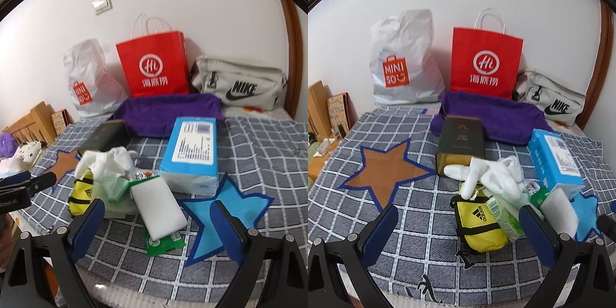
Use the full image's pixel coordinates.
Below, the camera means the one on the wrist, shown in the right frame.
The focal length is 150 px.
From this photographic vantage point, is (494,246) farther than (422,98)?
No

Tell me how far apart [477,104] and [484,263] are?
1.481 ft

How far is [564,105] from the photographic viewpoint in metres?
0.46

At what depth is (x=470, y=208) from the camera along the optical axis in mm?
196

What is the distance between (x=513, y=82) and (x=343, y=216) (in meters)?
0.59

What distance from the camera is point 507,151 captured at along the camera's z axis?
0.33 meters

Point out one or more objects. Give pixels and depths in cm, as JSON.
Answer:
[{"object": "green wrapper", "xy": [540, 196], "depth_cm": 21.6}, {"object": "green tissue pack", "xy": [504, 217], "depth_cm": 17.5}, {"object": "Miniso bag", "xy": [403, 61], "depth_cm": 32.7}, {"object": "blue tissue pack", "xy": [554, 158], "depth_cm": 24.8}, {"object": "dark box", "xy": [461, 141], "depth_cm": 24.1}, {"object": "orange star", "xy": [388, 168], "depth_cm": 25.8}]

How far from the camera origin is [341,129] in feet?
1.63

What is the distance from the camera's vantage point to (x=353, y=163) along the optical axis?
25.2cm

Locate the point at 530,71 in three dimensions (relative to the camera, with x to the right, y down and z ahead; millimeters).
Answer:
(251, -312, 434)

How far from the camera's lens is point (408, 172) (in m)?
0.26

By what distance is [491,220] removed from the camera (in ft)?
0.62

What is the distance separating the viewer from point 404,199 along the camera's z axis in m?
0.22

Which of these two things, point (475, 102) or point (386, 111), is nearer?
point (386, 111)

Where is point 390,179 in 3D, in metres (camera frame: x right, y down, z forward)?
(-0.132, 0.045, 0.242)

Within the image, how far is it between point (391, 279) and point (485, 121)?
41.8 cm

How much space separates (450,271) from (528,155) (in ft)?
0.98

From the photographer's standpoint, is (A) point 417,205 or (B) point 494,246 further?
(A) point 417,205
